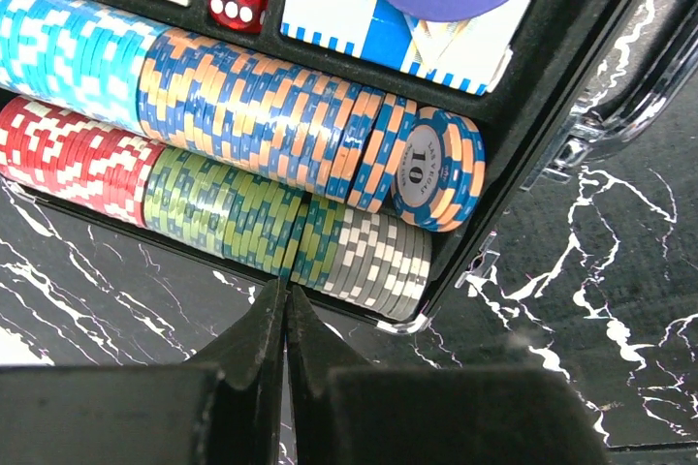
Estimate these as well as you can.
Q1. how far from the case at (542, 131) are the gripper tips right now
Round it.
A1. About 9 cm from the case at (542, 131).

